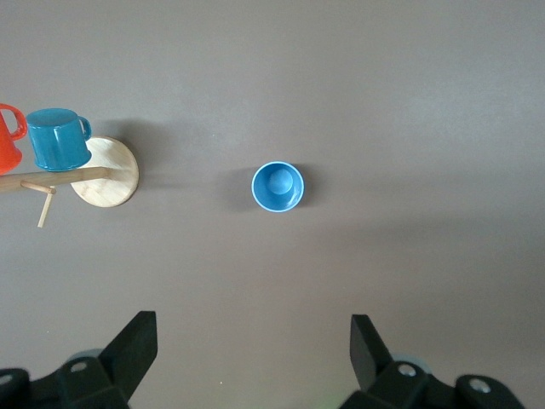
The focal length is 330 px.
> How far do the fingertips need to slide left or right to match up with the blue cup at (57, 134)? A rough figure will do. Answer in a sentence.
The arm's lateral step to align the jaws with the blue cup at (57, 134) is 11 in to the left.
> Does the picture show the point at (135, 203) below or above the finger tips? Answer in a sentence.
The point at (135, 203) appears above the finger tips in the picture.
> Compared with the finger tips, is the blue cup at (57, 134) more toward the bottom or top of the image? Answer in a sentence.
The blue cup at (57, 134) is nearer the top of the image than the finger tips.
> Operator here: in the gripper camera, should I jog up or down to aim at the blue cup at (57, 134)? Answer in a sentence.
To line up on the blue cup at (57, 134), the camera view shows the gripper should go up.
